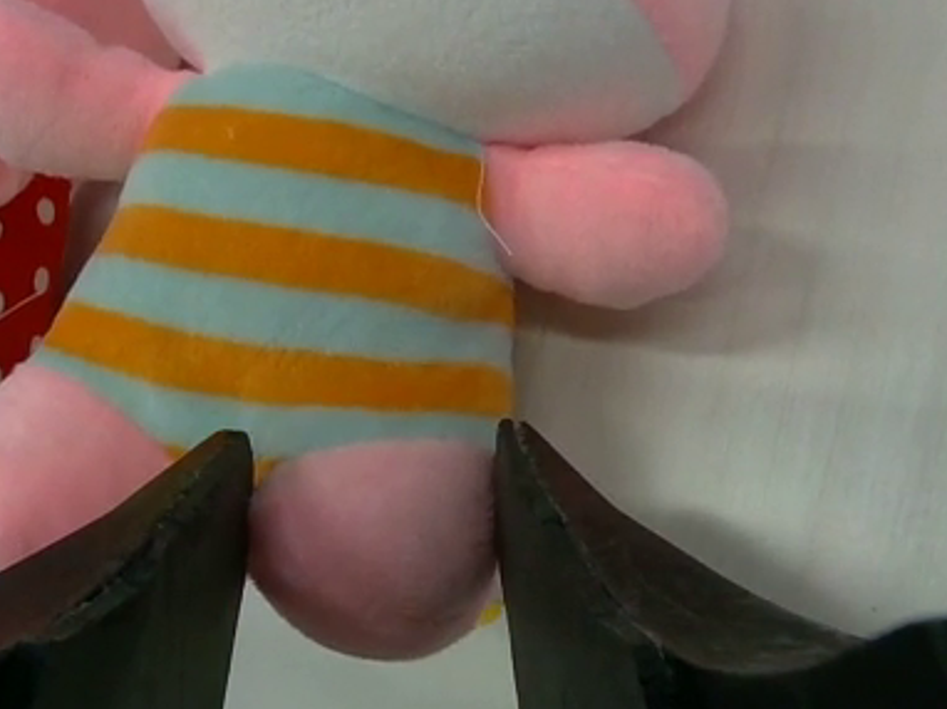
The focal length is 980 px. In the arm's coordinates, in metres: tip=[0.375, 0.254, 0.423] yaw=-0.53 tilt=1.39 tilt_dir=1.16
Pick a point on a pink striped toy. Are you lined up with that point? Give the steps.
Pink striped toy: at (328, 251)
Where the gripper would land if it went straight down: (372, 445)
Gap right in the image ≈ 0.000 m
Gap up in the image ≈ 0.027 m
Image right, in the arm's axes = (cos(yaw), sin(yaw)) = (cos(-0.53), sin(-0.53)) = (0.863, -0.506)
Image up, in the arm's axes = (-sin(yaw), cos(yaw)) = (0.506, 0.863)
Move = gap right × image right + gap up × image up = 0.000 × (0.863, -0.506) + 0.027 × (0.506, 0.863) = (0.014, 0.023) m
New position = tip + move = (0.375, 0.254) + (0.014, 0.023) = (0.389, 0.277) m
Distance to move = √(0.014² + 0.023²) = 0.027 m
Lined up (within 0.02 m)? 0.027 ≥ 0.02, so no
